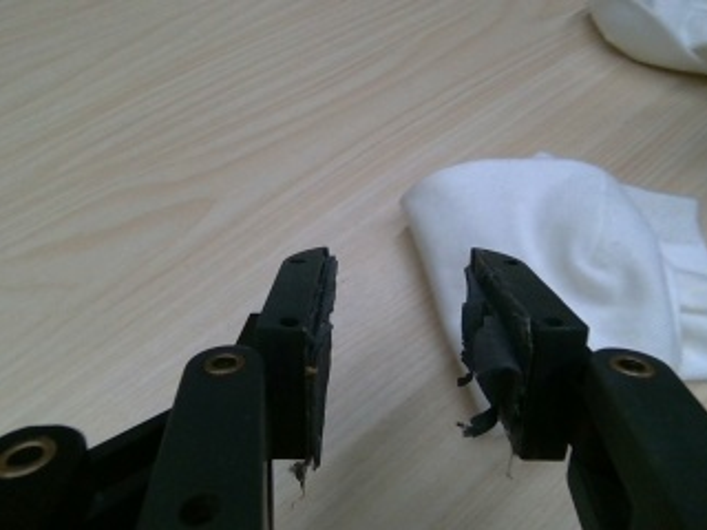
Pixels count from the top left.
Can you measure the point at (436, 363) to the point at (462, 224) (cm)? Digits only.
4.4

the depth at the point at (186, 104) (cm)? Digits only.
21.7

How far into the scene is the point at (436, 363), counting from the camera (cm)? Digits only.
14.4

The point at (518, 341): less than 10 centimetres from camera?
Yes.

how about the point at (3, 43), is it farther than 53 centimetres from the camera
No.

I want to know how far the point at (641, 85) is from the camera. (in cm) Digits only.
22.3

